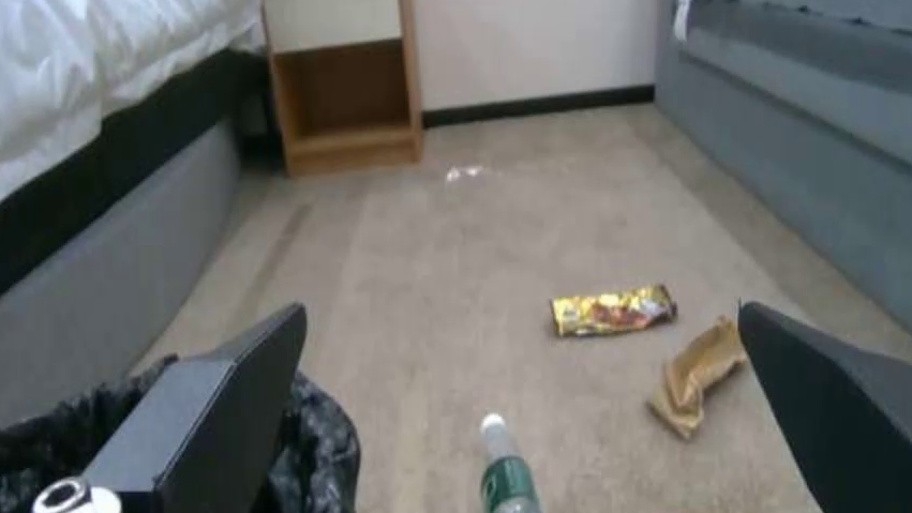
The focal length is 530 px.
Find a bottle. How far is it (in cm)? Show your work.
Pixel: (506, 491)
Edges: (481, 493), (533, 487)
Apparent size = √((533 - 481)² + (493 - 487)²) = 52 px
True size ≈ 5.7 cm
Depth = focal length · true size / apparent size = 530 · 5.7 / 52 = 58.1 cm
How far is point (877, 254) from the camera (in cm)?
80.7
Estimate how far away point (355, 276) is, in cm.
108.0
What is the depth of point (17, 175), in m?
0.656
